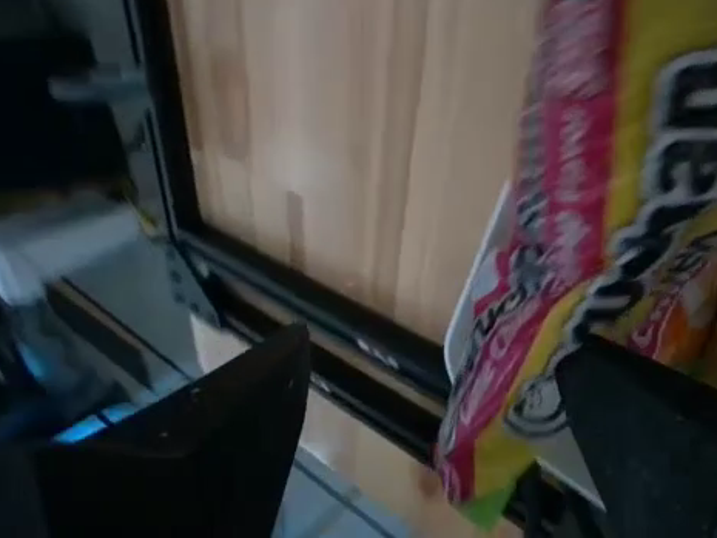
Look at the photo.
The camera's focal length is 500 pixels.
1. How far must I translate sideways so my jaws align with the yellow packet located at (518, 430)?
0.7 in right
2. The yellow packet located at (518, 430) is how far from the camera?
4.4 in
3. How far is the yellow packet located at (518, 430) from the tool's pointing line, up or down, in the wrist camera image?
0.7 in down
